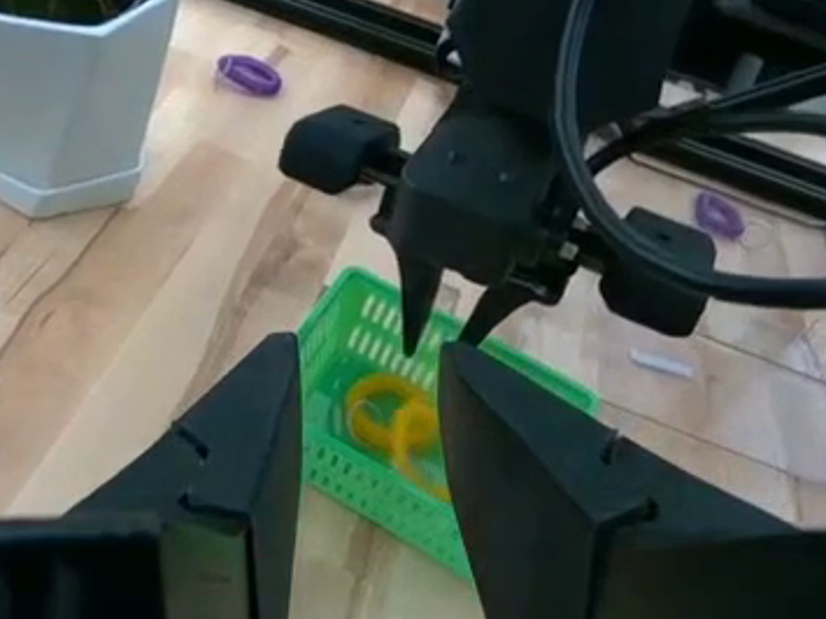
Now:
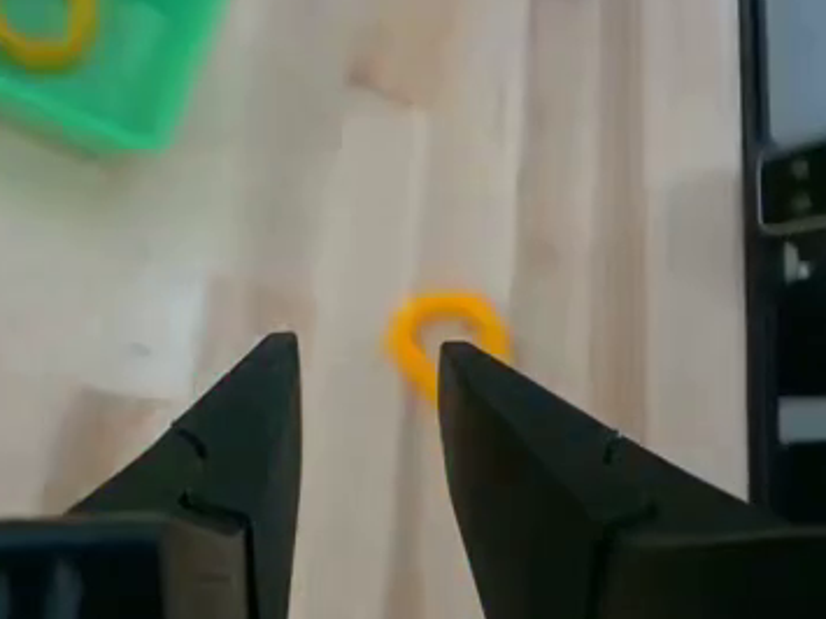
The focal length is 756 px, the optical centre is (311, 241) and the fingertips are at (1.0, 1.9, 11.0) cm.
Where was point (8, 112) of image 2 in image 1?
[411, 534]
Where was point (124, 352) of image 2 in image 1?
out of view
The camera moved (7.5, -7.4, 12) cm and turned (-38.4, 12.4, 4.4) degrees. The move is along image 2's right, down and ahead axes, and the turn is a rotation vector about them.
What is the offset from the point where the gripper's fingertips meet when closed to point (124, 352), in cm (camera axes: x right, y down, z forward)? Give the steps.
Match in image 1: out of view, so can't triangulate
Depth by eye ~ 26.9 cm
Right of the camera = (x - centre x) * depth / focal length = (124 - 311) * 26.9 / 756 = -6.7 cm
Down from the camera = (y - centre y) * depth / focal length = (352 - 241) * 26.9 / 756 = 3.9 cm
From the fingertips = (right, down, depth) - fingertips = (-6.7, 3.9, 26.9) - (1.0, 1.9, 11.0) = (-7.7, 2.0, 15.9) cm
Between the fingers? no
